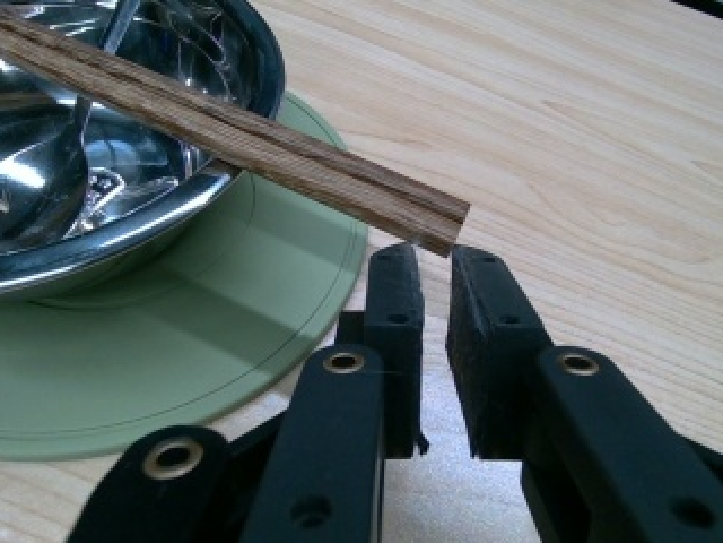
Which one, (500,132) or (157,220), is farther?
(500,132)

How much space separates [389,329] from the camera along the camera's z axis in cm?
7.7

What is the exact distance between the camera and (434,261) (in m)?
0.170

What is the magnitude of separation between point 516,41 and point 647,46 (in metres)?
0.088

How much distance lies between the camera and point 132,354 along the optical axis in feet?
0.439

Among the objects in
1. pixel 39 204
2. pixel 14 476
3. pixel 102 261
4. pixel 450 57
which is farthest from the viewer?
pixel 450 57

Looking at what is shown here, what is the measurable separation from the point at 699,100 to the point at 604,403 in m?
0.269

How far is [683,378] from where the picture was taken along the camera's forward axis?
155 millimetres

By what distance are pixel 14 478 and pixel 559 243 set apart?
0.178m

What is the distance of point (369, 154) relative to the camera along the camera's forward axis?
195mm

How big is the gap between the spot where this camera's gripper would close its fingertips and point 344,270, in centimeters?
5.0

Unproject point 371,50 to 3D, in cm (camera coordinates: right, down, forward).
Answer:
(0.5, -10.7, 23.7)

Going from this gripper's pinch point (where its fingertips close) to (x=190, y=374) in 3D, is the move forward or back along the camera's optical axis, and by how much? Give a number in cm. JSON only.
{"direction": "forward", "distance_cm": 2.1}

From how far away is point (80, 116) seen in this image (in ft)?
0.507

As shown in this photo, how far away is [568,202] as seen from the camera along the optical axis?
0.194 m

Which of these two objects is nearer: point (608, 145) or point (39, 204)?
point (39, 204)

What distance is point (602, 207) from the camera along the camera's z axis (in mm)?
196

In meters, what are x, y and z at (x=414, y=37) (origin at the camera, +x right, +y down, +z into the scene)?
(0.028, -0.120, 0.249)

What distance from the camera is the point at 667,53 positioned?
0.913 feet

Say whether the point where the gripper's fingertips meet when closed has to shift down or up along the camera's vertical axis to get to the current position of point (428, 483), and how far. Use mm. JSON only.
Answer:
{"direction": "down", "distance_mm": 49}

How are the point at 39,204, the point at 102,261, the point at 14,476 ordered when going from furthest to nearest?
the point at 39,204 → the point at 14,476 → the point at 102,261

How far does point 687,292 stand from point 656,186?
0.056m

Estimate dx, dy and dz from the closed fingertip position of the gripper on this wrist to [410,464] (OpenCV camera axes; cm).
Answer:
(-0.3, 4.5, 1.9)

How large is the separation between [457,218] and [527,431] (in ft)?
0.115

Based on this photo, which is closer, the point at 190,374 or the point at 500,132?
the point at 190,374

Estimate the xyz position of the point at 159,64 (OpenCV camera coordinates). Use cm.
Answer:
(-6.5, -6.7, 16.3)
